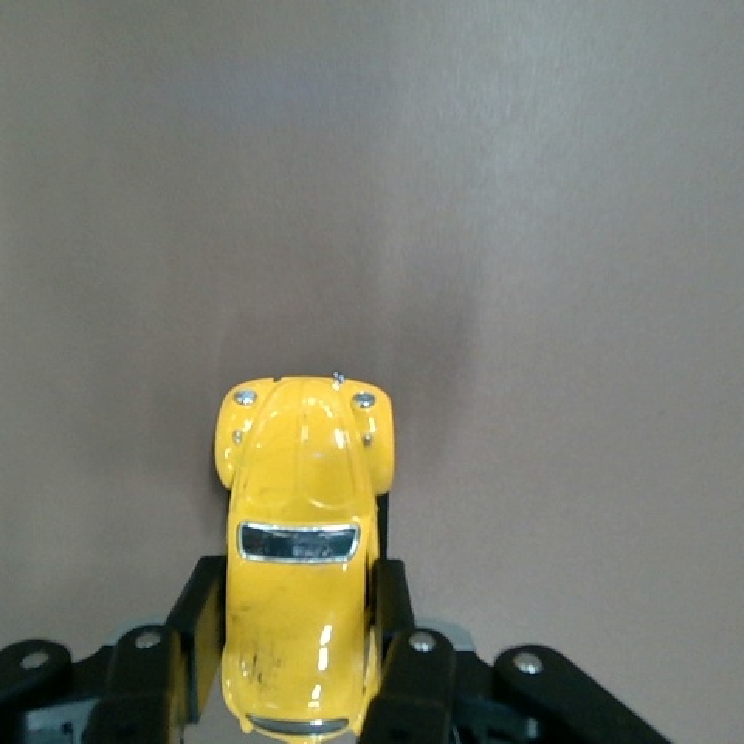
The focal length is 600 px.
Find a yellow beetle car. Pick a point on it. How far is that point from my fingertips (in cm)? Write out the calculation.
Where the fingertips would meet: pixel (303, 592), depth ≈ 16.4 cm
Yellow beetle car: pixel (303, 558), depth ≈ 14.3 cm
Forward = object depth − fingertip depth = 14.3 − 16.4 = -2.1 cm
Right of the fingertips ≈ 0.1 cm
Down from the fingertips ≈ -1.6 cm
Distance = √(forward² + right² + down²) = √((-2.1)² + 0.1² + (-1.6)²) = 2.6 cm
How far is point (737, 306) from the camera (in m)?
0.18
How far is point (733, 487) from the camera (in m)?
0.18
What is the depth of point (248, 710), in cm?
14.1
